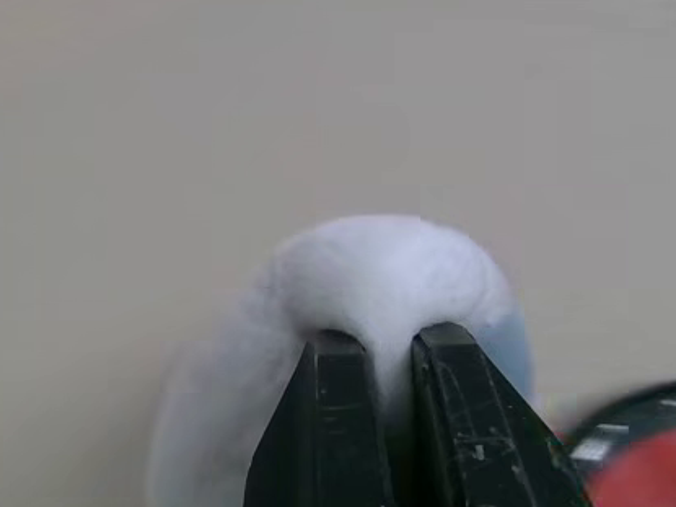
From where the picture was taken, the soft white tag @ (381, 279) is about 9.2 cm away.
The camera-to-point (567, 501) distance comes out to 6.1 cm.
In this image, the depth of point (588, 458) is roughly 19.4 cm.
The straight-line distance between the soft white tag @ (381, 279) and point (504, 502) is 3.8 cm.
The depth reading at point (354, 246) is 9.6 cm.
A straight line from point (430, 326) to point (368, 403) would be 2.2 cm long.
